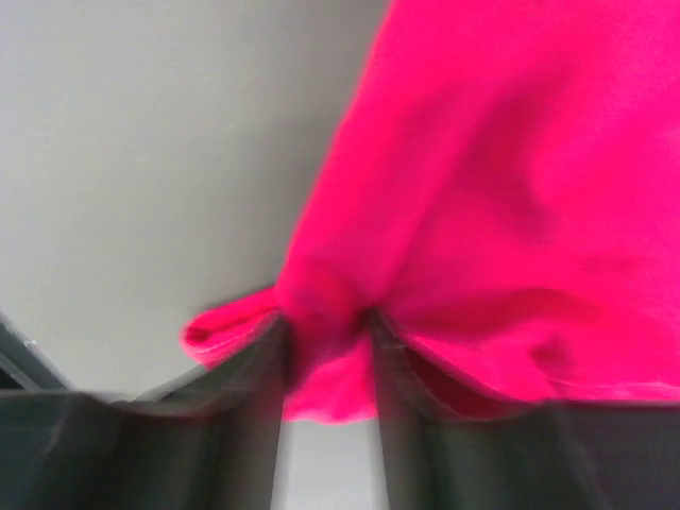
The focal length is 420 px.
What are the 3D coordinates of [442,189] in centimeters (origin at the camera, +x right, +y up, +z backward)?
(3.0, 2.0, -12.4)

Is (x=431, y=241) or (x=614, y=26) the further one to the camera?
(x=431, y=241)

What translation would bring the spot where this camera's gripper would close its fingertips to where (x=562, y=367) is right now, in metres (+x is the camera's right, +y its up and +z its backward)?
(0.086, -0.020, -0.003)

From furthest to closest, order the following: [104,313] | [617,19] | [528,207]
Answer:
1. [104,313]
2. [528,207]
3. [617,19]

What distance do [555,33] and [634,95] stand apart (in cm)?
2.7

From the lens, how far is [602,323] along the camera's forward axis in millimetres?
144

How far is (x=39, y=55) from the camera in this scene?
0.342 ft

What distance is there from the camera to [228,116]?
11.5 cm

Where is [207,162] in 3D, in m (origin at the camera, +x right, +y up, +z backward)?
(-0.039, 0.028, -0.122)

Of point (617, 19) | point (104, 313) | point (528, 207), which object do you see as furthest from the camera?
point (104, 313)

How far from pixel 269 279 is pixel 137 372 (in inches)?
3.11

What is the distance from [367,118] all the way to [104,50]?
2.71 inches

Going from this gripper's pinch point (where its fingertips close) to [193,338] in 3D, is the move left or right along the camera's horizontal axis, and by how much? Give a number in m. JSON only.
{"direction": "left", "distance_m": 0.050}

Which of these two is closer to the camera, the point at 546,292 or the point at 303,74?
the point at 303,74

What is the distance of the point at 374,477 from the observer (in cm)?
23.5

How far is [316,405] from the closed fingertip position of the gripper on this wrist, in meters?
0.04

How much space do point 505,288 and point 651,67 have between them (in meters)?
0.07

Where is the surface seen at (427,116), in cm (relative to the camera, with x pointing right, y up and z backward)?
(2.3, 3.8, -11.1)

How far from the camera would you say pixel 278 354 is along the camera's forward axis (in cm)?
9.8

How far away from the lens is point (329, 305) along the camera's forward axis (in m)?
0.14

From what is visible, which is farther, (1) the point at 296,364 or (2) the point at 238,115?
(1) the point at 296,364

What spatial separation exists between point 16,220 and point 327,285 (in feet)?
0.34

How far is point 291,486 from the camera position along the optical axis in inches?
9.32

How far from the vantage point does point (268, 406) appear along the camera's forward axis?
3.04 inches

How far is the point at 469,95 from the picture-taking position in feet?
0.36

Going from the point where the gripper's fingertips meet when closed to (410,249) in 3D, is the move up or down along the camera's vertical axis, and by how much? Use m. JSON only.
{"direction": "up", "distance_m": 0.023}

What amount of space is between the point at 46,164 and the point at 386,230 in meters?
0.10
